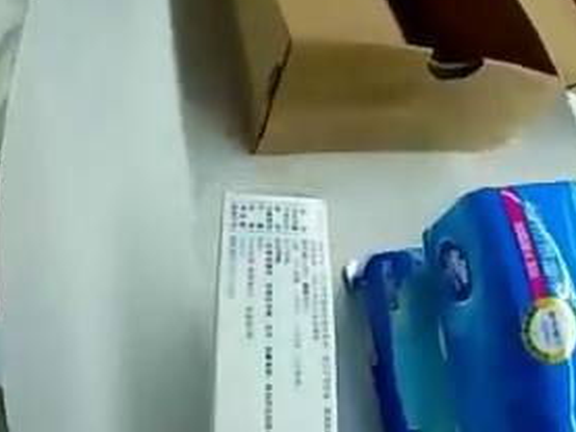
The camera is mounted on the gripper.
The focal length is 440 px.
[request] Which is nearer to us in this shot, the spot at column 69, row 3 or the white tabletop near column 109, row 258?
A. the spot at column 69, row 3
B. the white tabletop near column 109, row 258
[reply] B. the white tabletop near column 109, row 258
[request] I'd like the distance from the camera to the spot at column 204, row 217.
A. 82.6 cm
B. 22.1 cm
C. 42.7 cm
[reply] B. 22.1 cm
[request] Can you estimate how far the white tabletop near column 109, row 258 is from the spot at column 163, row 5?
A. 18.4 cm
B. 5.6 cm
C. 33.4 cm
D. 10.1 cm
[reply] A. 18.4 cm
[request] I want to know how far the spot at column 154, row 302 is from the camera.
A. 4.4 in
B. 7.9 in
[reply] B. 7.9 in
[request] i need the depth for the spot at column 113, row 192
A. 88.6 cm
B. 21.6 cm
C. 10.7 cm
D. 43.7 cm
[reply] B. 21.6 cm
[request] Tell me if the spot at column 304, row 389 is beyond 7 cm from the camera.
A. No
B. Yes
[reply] B. Yes
